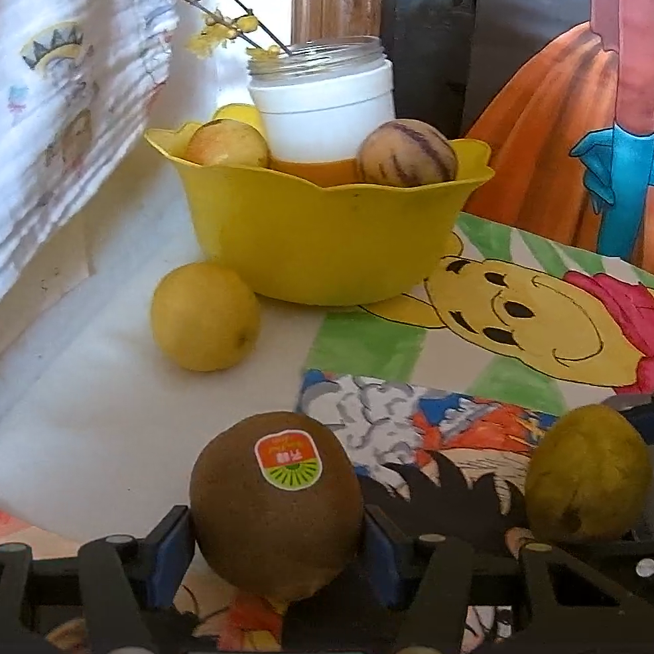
Between the pear and the striped fruit, the one more in the foreground is the pear.
From the viewpoint of this photo, the brown kiwi is 13.2 cm away.
From the apple at pixel (228, 145) to the yellow bowl at pixel (318, 250) it is 8.6 cm.
Comparing the apple with the white jar, the object at greater depth is the apple.
